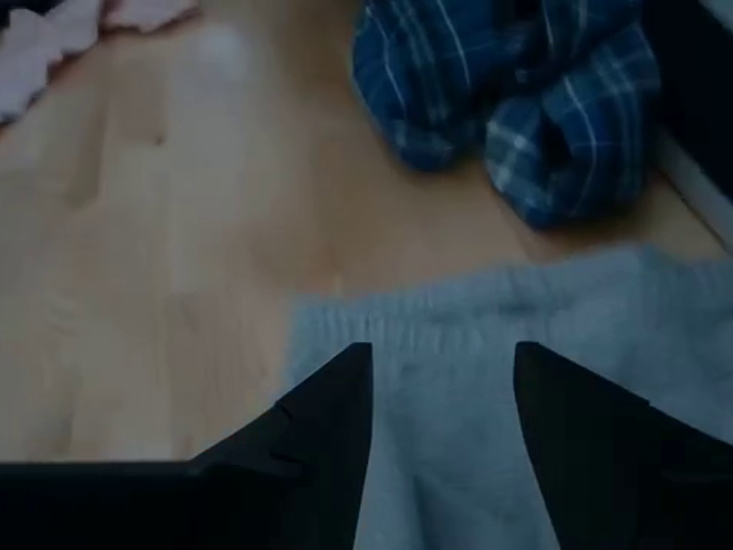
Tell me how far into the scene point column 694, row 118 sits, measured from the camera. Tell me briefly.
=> Point column 694, row 118 is at a depth of 210 millimeters.
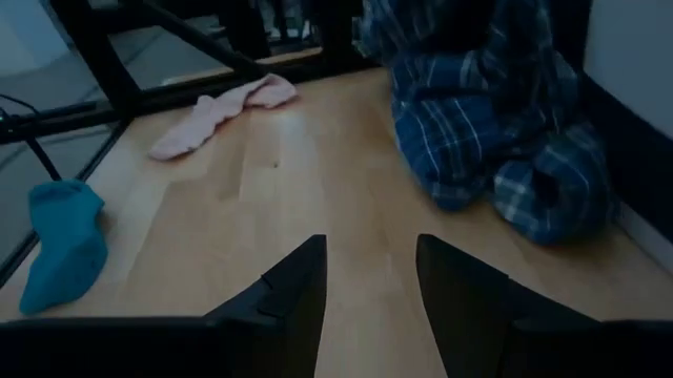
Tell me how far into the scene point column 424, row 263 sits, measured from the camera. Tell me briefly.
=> Point column 424, row 263 is at a depth of 98 millimeters.
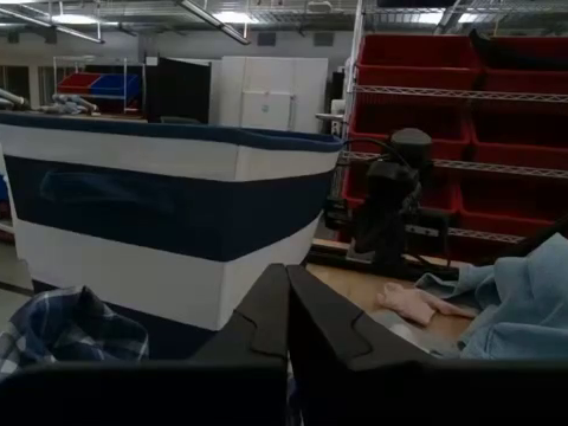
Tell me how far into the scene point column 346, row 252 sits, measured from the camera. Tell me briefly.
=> Point column 346, row 252 is at a depth of 809 millimeters.
